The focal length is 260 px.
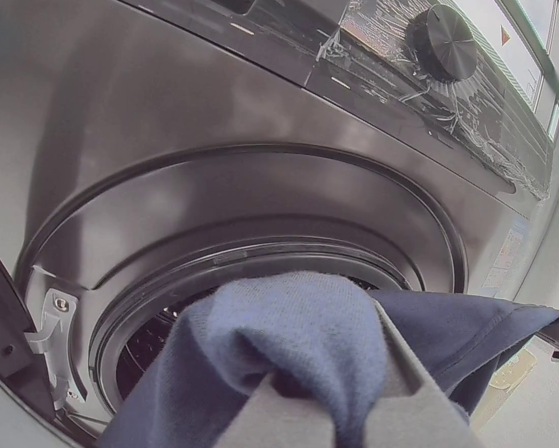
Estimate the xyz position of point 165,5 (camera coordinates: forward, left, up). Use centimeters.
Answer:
(10.2, 6.5, 10.4)

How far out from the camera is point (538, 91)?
1242mm

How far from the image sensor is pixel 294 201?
0.577ft

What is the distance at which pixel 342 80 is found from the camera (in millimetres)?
137

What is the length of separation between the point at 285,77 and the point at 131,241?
0.444 feet

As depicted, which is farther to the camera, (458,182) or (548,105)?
(548,105)

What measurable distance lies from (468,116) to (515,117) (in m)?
0.097

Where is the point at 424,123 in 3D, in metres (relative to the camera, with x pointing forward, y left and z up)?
(0.160, -0.103, 0.070)

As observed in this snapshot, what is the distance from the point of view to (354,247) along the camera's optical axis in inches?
7.99

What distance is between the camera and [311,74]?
0.434ft

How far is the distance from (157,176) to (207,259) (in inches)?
2.35

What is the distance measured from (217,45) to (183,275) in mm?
137

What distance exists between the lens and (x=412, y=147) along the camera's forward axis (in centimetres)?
16.8

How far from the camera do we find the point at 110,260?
0.164 metres

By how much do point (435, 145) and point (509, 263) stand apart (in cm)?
26.7

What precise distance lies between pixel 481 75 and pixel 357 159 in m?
0.145

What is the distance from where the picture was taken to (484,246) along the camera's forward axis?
0.249m

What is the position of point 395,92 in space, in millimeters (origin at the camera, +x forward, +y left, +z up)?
(145, -74, 84)

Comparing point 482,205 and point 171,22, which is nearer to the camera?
point 171,22

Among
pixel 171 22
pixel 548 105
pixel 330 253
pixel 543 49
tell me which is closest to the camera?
pixel 171 22

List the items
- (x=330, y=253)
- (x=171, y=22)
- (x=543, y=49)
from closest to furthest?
1. (x=171, y=22)
2. (x=330, y=253)
3. (x=543, y=49)

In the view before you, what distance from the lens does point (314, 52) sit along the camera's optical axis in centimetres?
12.5

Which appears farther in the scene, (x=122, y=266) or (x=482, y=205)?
(x=482, y=205)
